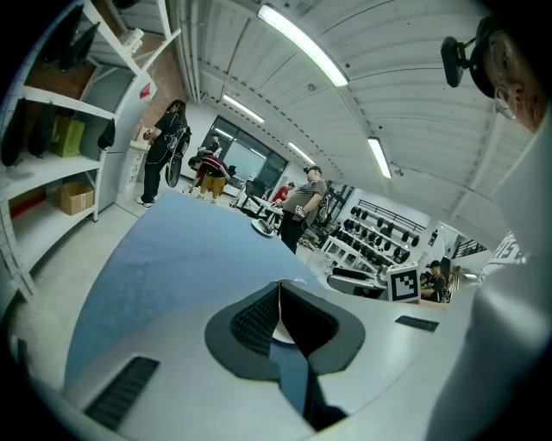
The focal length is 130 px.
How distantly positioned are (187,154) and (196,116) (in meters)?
1.32

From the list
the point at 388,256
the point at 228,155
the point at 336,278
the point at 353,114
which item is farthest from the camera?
the point at 228,155

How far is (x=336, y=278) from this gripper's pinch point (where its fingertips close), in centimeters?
18.2

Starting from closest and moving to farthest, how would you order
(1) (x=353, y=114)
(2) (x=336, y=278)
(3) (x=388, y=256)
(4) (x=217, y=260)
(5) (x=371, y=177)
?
(2) (x=336, y=278) < (4) (x=217, y=260) < (1) (x=353, y=114) < (3) (x=388, y=256) < (5) (x=371, y=177)

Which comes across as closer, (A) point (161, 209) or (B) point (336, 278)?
(B) point (336, 278)

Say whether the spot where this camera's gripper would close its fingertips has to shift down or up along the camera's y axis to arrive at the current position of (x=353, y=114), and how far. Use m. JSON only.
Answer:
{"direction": "up", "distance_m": 1.610}

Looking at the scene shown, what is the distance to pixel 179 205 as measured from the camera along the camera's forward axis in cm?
44.2

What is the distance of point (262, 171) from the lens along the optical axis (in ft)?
15.51

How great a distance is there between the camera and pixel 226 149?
417.1 cm

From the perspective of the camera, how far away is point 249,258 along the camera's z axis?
15.49 inches

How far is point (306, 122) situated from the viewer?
8.975 feet

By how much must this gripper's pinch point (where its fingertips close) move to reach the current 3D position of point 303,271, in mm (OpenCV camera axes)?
(96, 161, 384)

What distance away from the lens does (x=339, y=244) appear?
7.899 ft

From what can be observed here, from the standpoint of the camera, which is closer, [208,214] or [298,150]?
[208,214]

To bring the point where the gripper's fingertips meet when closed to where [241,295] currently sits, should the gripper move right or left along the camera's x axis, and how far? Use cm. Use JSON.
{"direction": "left", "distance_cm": 8.2}

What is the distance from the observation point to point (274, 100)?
92.57 inches

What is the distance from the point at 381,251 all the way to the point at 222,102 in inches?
250.29

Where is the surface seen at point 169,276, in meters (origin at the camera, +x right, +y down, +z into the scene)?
(-0.197, 0.106, 0.186)

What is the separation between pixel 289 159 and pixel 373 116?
3.55 m

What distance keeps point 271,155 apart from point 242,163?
110.0 centimetres

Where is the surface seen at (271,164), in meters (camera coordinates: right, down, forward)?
(-0.226, -2.055, 4.681)

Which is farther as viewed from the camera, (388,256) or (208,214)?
(388,256)

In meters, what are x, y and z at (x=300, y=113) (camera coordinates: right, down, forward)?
(0.530, -2.399, 2.459)

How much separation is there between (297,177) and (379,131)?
3.36 metres

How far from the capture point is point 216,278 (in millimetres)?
250

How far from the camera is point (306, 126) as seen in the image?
2.87 m

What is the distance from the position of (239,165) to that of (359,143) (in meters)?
3.89
